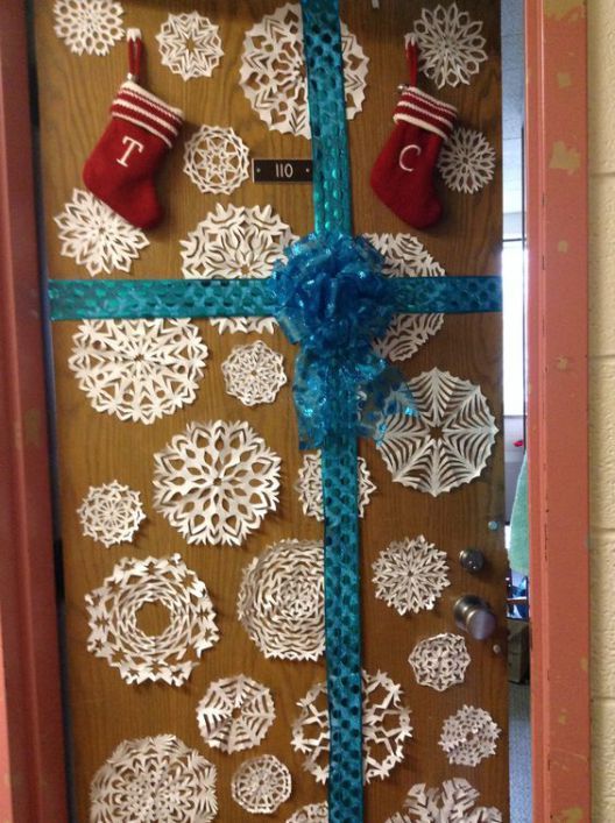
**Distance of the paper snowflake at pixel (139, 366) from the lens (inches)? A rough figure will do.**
57 inches

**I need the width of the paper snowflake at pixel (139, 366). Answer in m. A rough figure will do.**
0.27 metres

